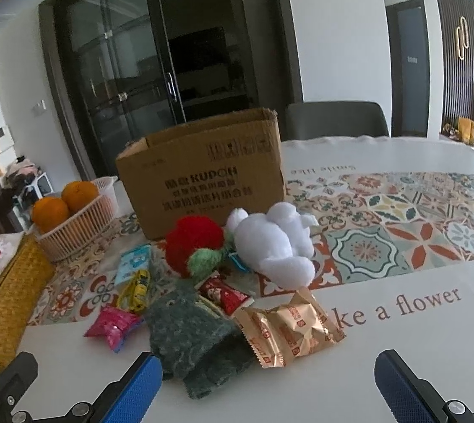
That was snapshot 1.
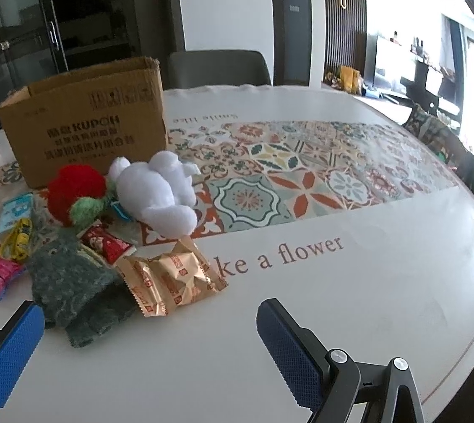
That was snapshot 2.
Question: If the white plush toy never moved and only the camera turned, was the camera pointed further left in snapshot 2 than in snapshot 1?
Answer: no

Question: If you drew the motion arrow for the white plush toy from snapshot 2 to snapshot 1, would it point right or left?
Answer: right

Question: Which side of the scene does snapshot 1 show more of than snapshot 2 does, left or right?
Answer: left

